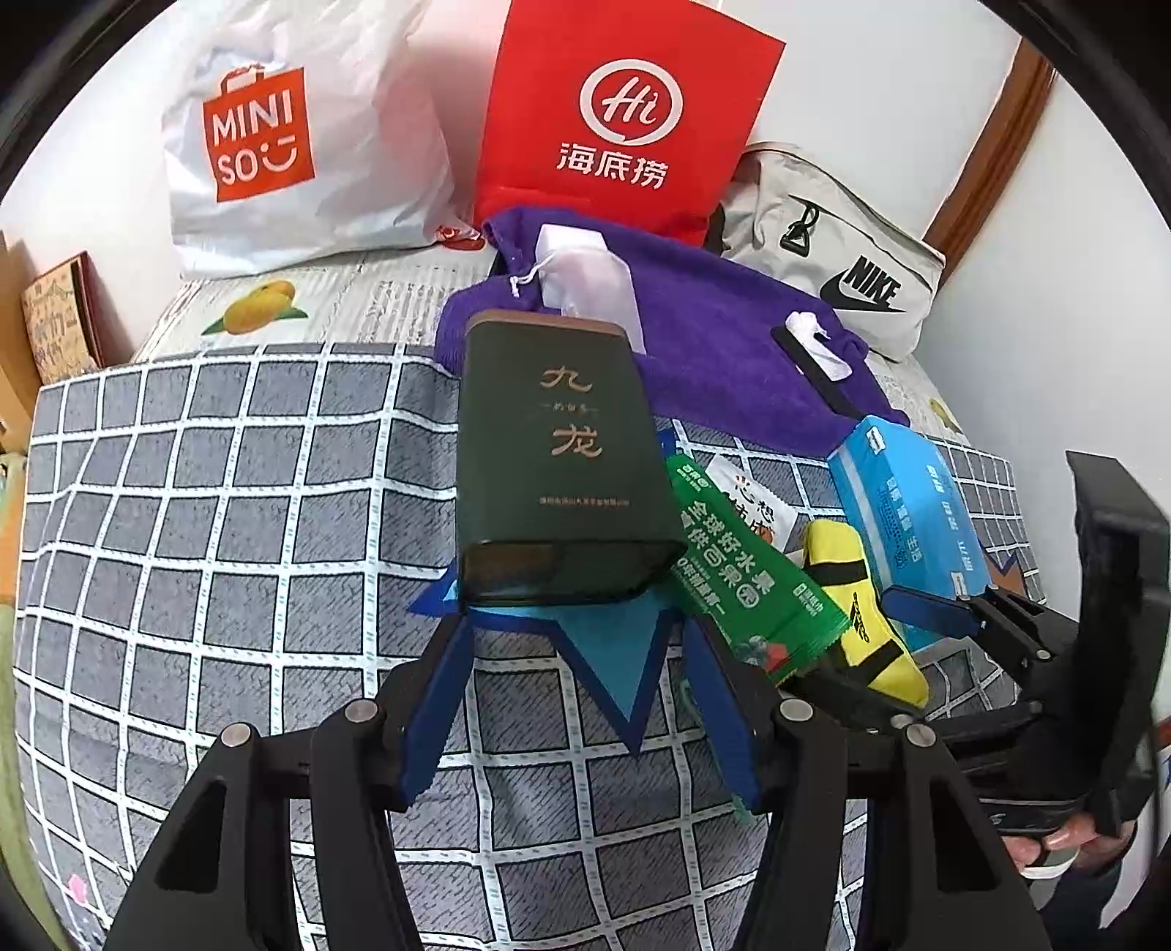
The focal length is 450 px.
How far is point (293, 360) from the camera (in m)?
0.20
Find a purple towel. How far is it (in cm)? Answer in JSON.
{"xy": [758, 391], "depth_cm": 25.3}
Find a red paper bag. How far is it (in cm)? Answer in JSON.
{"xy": [644, 126], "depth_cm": 27.3}
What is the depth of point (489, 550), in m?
0.14
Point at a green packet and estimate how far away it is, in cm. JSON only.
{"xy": [778, 622], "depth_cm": 16.6}
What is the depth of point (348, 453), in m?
0.19
